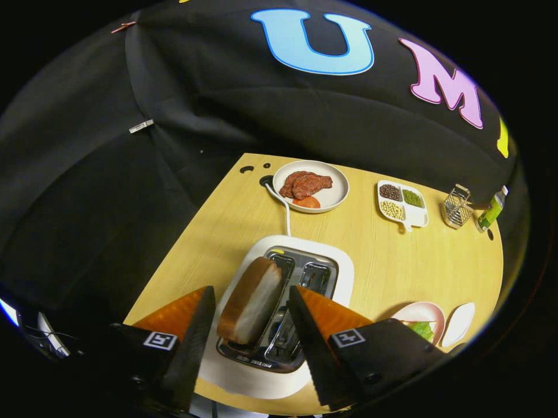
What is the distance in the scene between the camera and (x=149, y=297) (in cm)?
30.1

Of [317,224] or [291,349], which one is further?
[317,224]

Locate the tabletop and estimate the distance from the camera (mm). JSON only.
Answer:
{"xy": [399, 261], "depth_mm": 344}

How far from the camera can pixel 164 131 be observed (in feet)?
2.002

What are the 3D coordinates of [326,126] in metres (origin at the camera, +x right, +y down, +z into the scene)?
(0.156, -0.293, 0.528)

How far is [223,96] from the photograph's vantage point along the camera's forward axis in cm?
50.8

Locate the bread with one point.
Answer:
(251, 301)

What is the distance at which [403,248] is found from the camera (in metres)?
0.366

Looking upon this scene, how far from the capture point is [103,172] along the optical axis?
0.434m

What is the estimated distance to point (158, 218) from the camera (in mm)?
705

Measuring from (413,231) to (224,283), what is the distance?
465 mm

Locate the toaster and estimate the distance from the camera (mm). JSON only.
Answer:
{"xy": [283, 317], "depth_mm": 147}

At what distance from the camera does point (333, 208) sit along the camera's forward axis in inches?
17.62

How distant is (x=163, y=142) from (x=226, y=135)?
0.273 m

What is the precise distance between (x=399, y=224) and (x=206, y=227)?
48.4 cm

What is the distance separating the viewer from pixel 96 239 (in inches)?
17.01

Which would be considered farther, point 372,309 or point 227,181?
point 227,181

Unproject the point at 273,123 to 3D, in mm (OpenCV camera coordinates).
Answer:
(-10, -324, 570)

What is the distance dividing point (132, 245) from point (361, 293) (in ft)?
2.618

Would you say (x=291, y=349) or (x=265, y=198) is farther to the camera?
(x=265, y=198)
